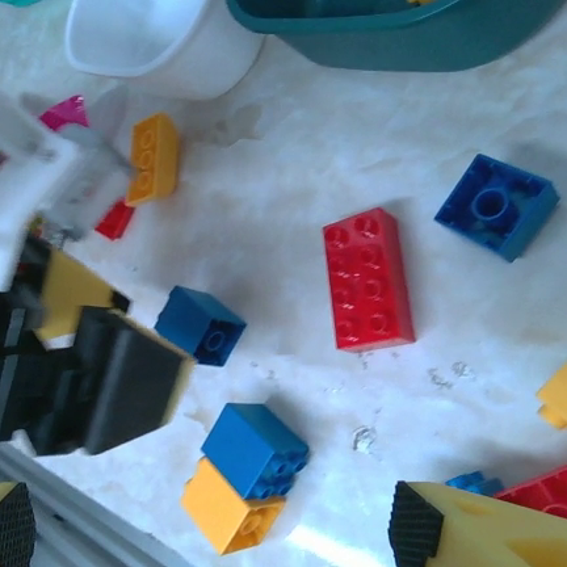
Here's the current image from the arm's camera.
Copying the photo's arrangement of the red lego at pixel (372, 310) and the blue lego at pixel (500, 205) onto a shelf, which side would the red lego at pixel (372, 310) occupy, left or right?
left

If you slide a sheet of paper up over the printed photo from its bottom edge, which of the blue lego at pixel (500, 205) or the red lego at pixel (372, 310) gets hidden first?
the red lego

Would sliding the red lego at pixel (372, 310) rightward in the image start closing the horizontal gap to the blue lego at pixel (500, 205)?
yes

